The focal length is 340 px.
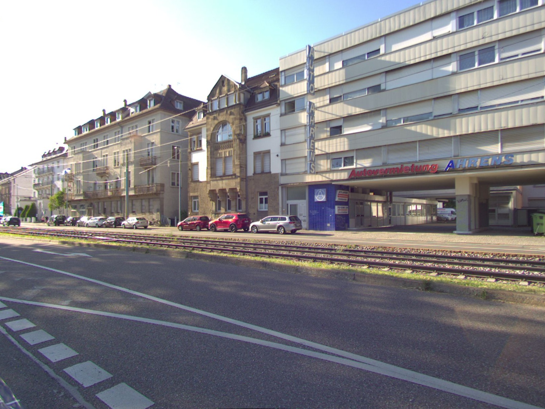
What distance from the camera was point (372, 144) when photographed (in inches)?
1055

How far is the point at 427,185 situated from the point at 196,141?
83.5 ft

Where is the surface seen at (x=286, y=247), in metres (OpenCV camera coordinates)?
(0.65, 2.00, 16.45)

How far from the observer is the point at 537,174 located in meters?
24.0

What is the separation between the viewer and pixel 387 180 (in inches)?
1065

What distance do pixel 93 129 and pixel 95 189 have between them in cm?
1124

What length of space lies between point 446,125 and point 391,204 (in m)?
16.5

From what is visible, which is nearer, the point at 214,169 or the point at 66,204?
the point at 214,169

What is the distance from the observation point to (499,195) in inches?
1472

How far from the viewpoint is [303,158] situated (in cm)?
3097

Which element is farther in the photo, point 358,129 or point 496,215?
point 496,215

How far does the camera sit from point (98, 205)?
185 ft

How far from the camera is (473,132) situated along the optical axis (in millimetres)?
22888

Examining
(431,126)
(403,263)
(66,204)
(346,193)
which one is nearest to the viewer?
(403,263)

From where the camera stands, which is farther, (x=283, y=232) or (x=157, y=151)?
(x=157, y=151)

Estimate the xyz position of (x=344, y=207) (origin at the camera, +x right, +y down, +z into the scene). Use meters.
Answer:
(6.23, 0.23, 29.98)

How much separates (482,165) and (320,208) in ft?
39.7

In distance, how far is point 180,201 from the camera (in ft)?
156

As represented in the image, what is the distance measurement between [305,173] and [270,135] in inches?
222

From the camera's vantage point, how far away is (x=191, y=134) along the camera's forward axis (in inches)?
1610

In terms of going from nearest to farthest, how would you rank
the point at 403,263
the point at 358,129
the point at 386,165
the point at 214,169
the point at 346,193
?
1. the point at 403,263
2. the point at 386,165
3. the point at 358,129
4. the point at 346,193
5. the point at 214,169

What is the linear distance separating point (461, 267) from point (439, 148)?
56.3ft

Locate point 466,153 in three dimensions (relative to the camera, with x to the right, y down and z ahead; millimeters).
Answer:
(12780, -3243, 23116)
